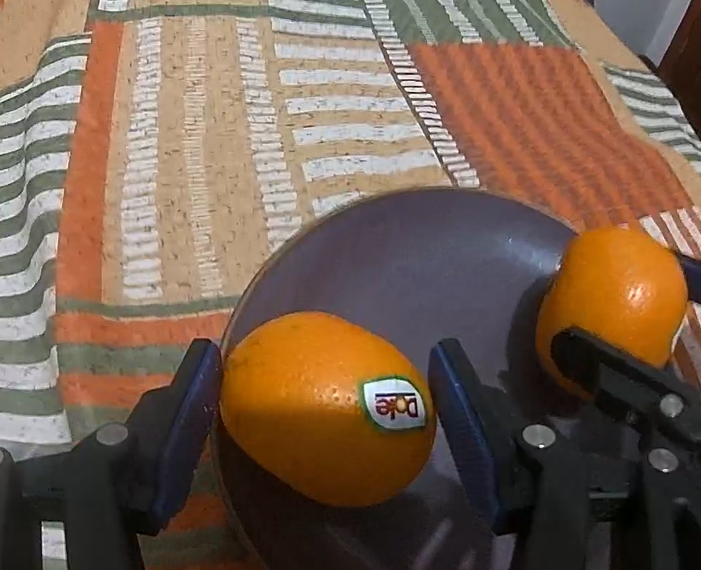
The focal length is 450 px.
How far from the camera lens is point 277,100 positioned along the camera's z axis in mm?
229

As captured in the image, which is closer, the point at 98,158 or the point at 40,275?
the point at 40,275

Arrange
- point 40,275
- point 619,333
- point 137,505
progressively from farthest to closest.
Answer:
1. point 40,275
2. point 619,333
3. point 137,505

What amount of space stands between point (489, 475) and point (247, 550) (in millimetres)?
98

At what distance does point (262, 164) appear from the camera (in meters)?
0.209

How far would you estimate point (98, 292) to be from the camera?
15.6 cm

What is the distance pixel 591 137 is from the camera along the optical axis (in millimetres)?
268

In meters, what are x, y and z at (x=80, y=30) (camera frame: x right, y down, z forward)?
(-0.165, -0.151, 0.201)

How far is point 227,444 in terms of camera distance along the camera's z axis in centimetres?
13.5

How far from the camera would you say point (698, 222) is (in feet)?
0.770

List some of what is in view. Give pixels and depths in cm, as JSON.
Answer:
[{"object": "dark purple plate", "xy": [400, 261], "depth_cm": 18.4}, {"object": "orange", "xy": [327, 410], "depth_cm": 9.7}]

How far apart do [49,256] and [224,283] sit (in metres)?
0.076

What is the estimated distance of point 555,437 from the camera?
0.075 metres

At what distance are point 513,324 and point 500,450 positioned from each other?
116 millimetres

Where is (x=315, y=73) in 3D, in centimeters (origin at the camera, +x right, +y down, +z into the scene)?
(-2.0, -12.6, 24.4)

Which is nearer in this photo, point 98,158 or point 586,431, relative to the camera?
point 586,431

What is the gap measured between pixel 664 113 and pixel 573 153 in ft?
0.672

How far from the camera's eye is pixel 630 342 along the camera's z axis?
4.87 inches
